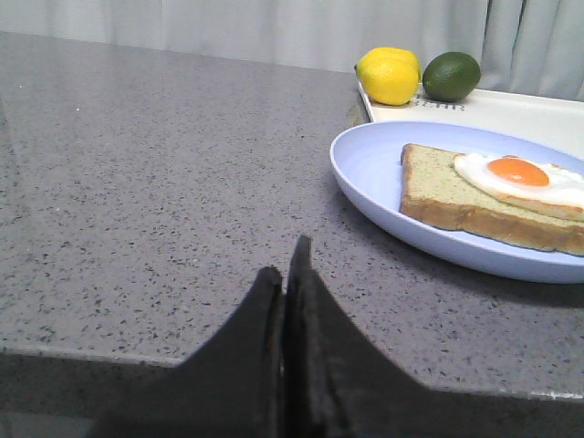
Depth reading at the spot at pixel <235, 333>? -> 8.2 cm
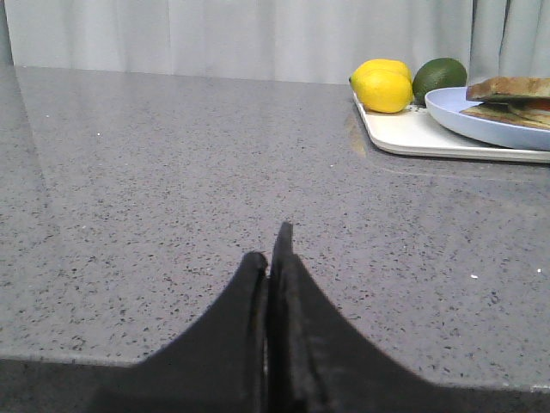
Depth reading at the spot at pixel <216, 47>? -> 74.0 cm
